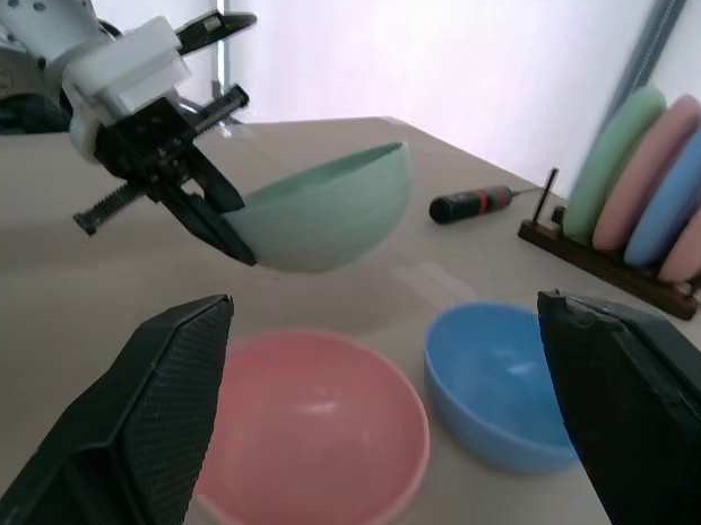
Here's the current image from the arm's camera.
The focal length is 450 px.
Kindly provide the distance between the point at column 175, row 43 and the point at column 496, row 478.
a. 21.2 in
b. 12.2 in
b
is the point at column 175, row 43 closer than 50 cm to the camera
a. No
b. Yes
b
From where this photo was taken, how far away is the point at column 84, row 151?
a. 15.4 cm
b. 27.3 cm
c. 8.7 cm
b
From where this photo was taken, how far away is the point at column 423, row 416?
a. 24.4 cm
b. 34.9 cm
a
